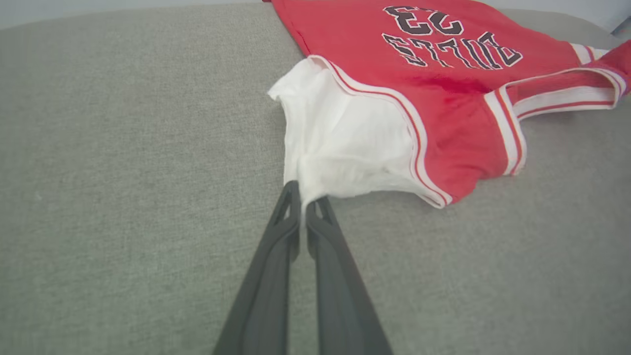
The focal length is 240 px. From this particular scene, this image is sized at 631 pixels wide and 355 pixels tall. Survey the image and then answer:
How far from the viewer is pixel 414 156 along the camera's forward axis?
0.545 ft

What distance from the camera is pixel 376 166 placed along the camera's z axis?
15.2 centimetres

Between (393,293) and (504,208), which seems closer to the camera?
(393,293)

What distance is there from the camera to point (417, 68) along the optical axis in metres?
0.24

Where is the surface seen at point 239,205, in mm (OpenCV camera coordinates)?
(-50, 24, 157)

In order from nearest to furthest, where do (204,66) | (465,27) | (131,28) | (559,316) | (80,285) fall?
(80,285)
(559,316)
(204,66)
(131,28)
(465,27)

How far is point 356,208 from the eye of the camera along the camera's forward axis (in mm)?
165

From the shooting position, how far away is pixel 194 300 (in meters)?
0.13

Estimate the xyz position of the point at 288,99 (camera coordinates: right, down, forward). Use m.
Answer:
(-0.019, -0.047, 0.165)

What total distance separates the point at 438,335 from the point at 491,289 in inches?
1.94

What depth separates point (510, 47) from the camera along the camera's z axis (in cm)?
28.6

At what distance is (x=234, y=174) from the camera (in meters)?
0.17

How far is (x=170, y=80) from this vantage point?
210mm

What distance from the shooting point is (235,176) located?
0.547 ft

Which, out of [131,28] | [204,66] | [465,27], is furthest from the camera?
[465,27]

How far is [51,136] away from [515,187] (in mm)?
364

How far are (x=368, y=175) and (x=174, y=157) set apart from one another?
0.441 feet

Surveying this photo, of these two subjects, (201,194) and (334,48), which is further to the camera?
(334,48)

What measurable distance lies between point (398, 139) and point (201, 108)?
154 mm

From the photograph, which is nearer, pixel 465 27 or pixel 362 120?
pixel 362 120

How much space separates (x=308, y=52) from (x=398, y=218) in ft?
0.58

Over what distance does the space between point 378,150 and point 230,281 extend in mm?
120

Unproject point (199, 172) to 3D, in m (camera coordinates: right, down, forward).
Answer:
(-0.080, 0.003, 0.165)
